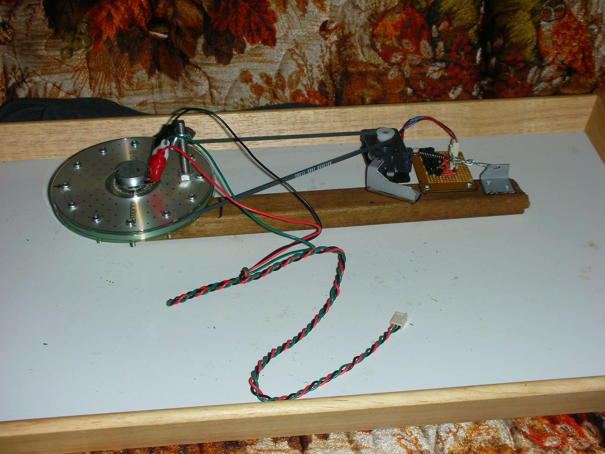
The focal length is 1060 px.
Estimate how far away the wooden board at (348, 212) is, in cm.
83.1
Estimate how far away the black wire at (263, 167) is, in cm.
80.8
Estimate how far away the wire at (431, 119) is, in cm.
85.4
